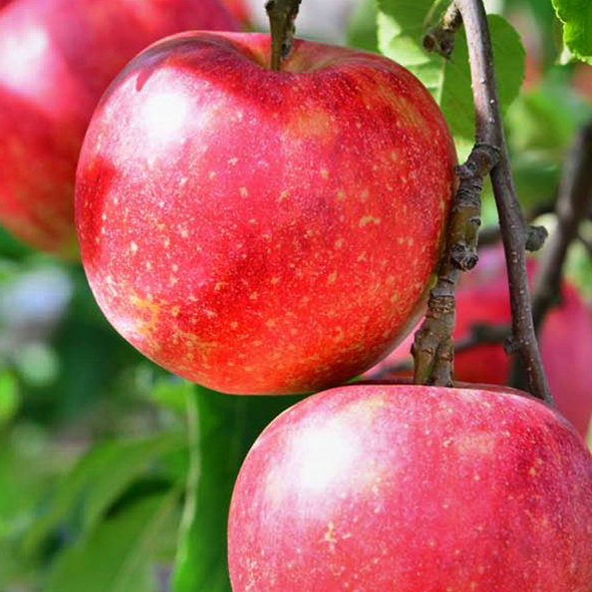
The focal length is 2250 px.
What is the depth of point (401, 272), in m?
0.506
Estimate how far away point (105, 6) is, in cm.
62.1
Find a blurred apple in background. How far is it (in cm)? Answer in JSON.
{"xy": [554, 339], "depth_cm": 69.7}
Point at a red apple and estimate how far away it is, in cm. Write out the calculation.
Location: (264, 210)
Edge pixels: (77, 207), (448, 210)
Apparent size = sqrt((448 - 77)^2 + (210 - 207)^2) = 371 px
Physical size: about 8.3 cm
Distance from the camera = focal length * physical size / apparent size = 2250 * 8.3 / 371 = 50.3 cm
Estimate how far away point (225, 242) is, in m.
0.502
